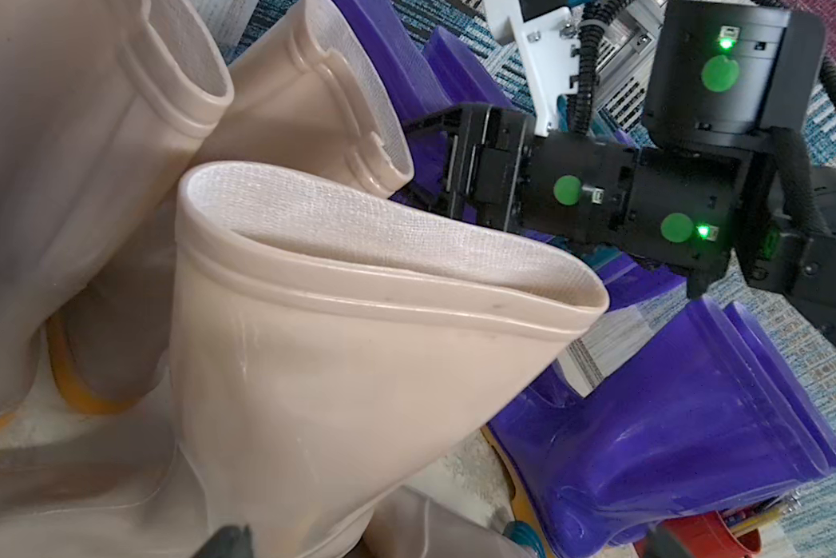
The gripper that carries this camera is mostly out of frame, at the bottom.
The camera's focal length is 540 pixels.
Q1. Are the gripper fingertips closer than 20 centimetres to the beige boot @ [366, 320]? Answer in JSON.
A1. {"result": true}

